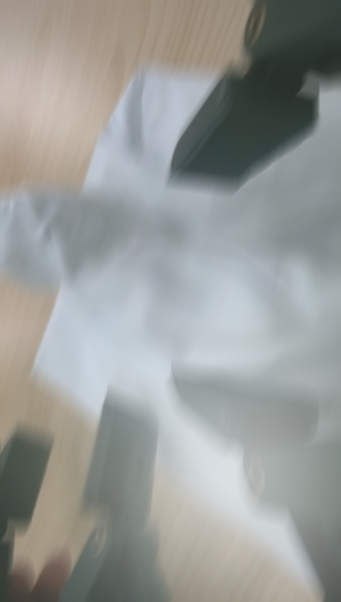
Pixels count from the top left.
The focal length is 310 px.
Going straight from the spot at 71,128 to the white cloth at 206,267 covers 0.135m.
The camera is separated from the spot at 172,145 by 0.136m.
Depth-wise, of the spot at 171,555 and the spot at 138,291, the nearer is the spot at 138,291.
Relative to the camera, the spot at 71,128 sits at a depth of 0.166m.
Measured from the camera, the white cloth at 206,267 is 0.082m away.
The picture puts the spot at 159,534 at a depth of 0.158m.
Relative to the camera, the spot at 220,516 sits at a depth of 0.138m.
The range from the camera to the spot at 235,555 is 0.139m.
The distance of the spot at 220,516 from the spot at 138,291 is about 0.117m.
